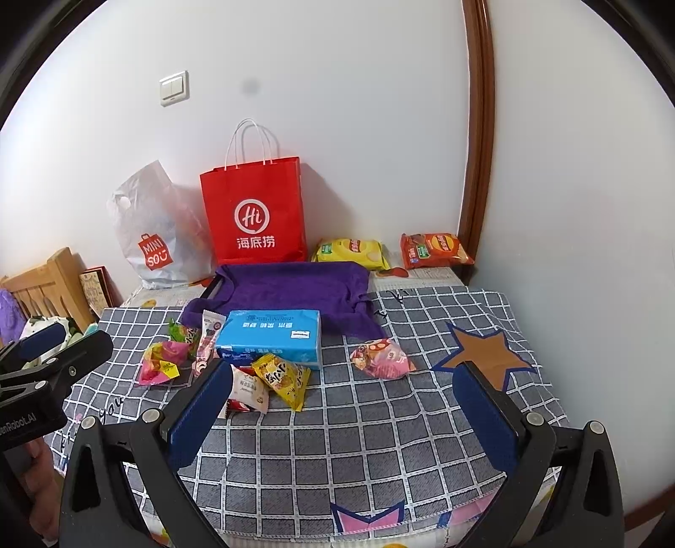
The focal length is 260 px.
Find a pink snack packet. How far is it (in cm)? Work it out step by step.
Position in the image: (382, 358)
Opposite edges: (365, 373), (400, 347)
Size in pixels = √((400 − 365)² + (373 − 347)²) = 44 px
Real size ≈ 6.0 cm
Depth = focal length × real size ÷ size in pixels = 260 × 6.0 ÷ 44 = 35.5 cm
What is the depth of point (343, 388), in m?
0.353
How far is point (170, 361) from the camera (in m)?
0.324
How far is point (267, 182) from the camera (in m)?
0.513
